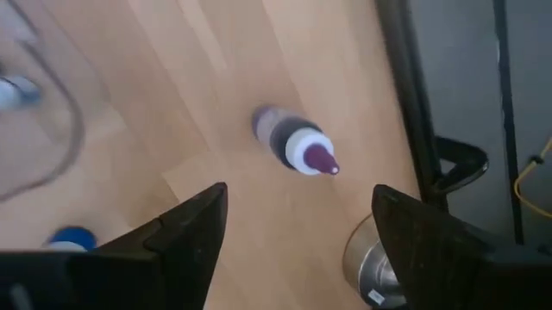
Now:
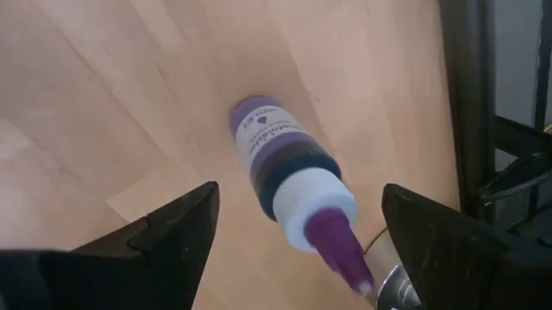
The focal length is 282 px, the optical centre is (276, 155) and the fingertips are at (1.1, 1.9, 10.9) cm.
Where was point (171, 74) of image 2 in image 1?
[218, 89]
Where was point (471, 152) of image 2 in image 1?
[421, 157]
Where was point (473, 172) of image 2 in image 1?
[426, 172]
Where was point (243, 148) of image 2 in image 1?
[263, 136]
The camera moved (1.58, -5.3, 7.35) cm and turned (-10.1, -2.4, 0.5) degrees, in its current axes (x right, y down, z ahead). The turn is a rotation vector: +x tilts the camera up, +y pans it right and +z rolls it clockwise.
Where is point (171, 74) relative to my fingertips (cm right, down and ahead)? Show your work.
Match in image 1: (218, 89)
Lens distortion: small
With the camera's turn undone = (218, 89) rotated by (10.1, 2.4, -0.5) degrees = (226, 35)
Disparity in x = 226 − 171 = 55 px
Pixels from centre = 226 − 276 = -50 px
Depth = (focal length × move right − pixels from centre × move ahead) / disparity = (282 × 1.58 − (-50) × 7.35) / 55 = (445.56 − (-367.5)) / 55 = 813.06 / 55 = 14.8 cm
Right of the camera = (x − centre x) × depth / focal length = (171 − 276) × 14.8 / 282 = -5.5 cm
Down from the camera = (y − centre y) × depth / focal length = (74 − 155) × 14.8 / 282 = -4.3 cm
From the fingertips = (right, down, depth) − fingertips = (-5.5, -4.3, 14.8) − (1.1, 1.9, 10.9) = (-6.6, -6.2, 3.9) cm
Would the fingertips close on that exact spot? no
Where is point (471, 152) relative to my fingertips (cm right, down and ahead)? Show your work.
Match in image 1: (421, 157)
Lens distortion: small
With the camera's turn undone = (421, 157) rotated by (10.1, 2.4, -0.5) degrees = (438, 105)
Disparity in y = 105 − 152 = -47 px
Pixels from centre = 105 − 155 = -50 px
Depth = (focal length × move down − pixels from centre × move ahead) / disparity = (282 × (-5.3) − (-50) × 7.35) / (-47) = (-1494.6 − (-367.5)) / (-47) = -1127.1 / (-47) = 24.0 cm
Right of the camera ≈ 16.8 cm
Down from the camera ≈ -0.2 cm
From the fingertips = (right, down, depth) − fingertips = (16.8, -0.2, 24.0) − (1.1, 1.9, 10.9) = (15.7, -2.1, 13.1) cm
Would the fingertips close on that exact spot? no
